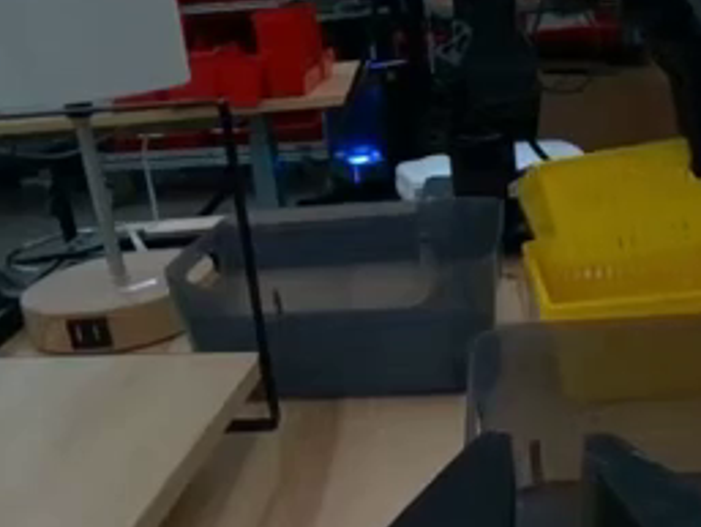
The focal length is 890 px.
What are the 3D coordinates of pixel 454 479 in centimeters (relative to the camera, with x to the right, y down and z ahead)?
(1.1, 2.2, 8.8)

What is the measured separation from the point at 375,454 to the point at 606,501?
0.39 m

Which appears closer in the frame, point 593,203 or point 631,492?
point 631,492

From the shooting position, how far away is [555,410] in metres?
0.41

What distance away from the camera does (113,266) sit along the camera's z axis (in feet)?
2.10

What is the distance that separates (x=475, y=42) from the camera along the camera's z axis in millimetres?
669

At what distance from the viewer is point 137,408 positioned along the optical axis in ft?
1.46

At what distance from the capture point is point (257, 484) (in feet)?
1.49

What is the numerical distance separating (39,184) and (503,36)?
3.88 m

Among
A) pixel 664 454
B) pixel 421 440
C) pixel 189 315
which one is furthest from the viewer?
pixel 189 315

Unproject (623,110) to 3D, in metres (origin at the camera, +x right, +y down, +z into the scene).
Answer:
(0.814, -0.456, 2.578)

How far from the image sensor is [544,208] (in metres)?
0.53

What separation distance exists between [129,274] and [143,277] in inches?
0.55

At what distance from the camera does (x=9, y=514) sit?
0.37 m

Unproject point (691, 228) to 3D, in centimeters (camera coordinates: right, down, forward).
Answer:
(20.7, -2.2, 51.6)

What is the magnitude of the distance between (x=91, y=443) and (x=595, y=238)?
0.30 metres

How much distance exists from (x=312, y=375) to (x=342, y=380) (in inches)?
0.71

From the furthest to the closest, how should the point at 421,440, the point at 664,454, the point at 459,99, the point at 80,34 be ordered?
the point at 459,99
the point at 80,34
the point at 421,440
the point at 664,454

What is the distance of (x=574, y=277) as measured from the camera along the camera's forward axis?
0.54m

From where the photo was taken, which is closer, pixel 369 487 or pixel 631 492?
pixel 631 492

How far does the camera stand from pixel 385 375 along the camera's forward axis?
531 mm

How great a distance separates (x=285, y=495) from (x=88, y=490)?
99 millimetres

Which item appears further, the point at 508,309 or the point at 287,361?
the point at 508,309
